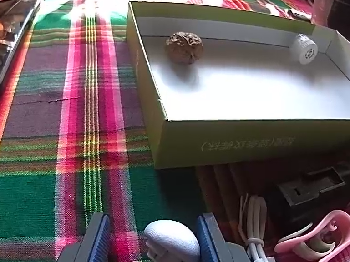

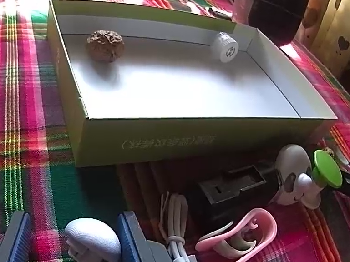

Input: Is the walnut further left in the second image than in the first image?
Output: Yes.
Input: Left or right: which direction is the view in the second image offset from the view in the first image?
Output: Right.
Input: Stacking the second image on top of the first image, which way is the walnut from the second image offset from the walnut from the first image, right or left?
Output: Left.
